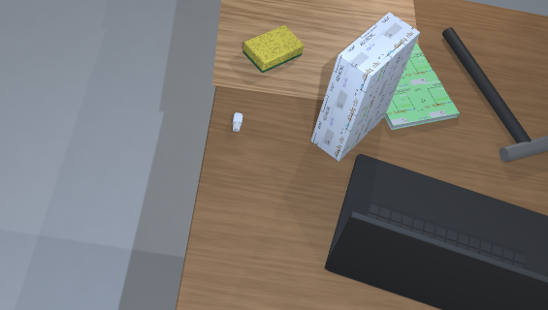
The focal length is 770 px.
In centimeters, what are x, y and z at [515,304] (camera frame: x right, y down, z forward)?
(33.5, 20.8, 107.1)

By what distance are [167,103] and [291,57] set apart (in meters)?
0.92

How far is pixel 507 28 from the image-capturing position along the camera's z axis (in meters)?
1.60

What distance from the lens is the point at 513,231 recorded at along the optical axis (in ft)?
4.18

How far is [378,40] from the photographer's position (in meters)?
1.20

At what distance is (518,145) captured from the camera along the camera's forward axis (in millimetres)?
1371

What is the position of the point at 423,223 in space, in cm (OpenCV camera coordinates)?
(24.2, 11.1, 125.3)

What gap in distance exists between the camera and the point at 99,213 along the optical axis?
202.6cm

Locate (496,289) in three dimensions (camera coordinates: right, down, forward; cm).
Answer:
(30.1, 18.2, 104.5)

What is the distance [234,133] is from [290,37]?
0.787 ft

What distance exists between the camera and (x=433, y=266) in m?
1.05

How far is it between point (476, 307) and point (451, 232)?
0.523ft

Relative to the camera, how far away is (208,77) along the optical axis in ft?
7.77

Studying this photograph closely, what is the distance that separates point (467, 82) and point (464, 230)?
13.85 inches

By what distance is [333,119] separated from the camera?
1.26 metres

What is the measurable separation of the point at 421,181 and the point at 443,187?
0.129ft

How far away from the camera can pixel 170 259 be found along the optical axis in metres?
1.98

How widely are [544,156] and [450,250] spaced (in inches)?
20.10
